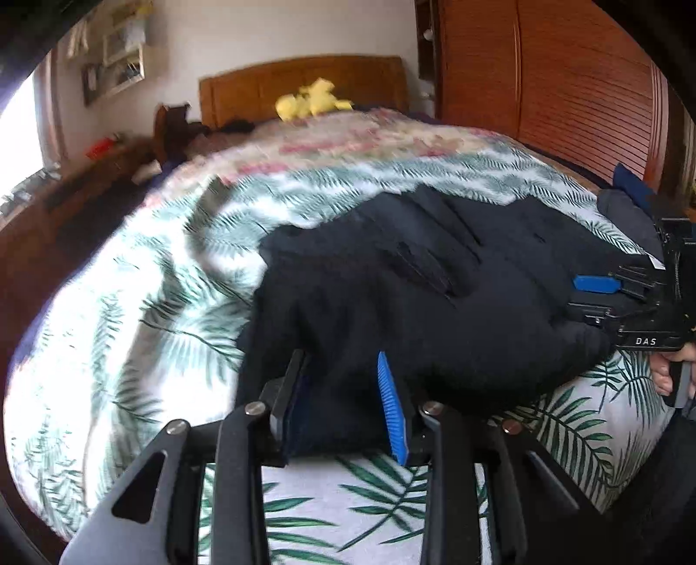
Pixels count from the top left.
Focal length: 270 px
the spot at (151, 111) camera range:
122 cm
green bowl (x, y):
can't see any green bowl
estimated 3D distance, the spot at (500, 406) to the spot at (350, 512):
11 cm
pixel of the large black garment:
(435, 296)
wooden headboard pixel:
(303, 79)
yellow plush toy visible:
yes
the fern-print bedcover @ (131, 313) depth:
23 cm
